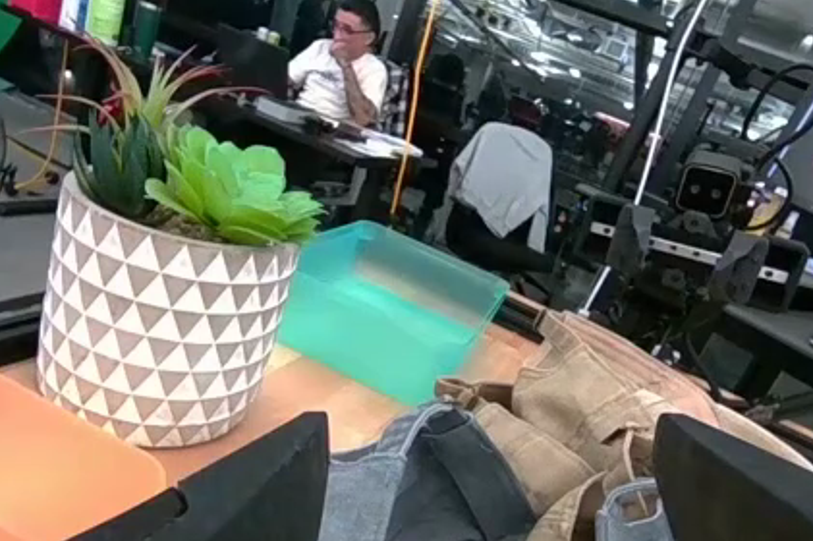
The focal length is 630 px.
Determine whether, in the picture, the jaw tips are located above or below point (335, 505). Above.
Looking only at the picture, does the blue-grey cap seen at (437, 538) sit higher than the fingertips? No.
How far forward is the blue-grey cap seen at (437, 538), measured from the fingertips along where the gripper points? ~17.2 cm.
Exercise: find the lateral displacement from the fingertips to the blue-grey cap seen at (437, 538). Left by 0.3 cm.
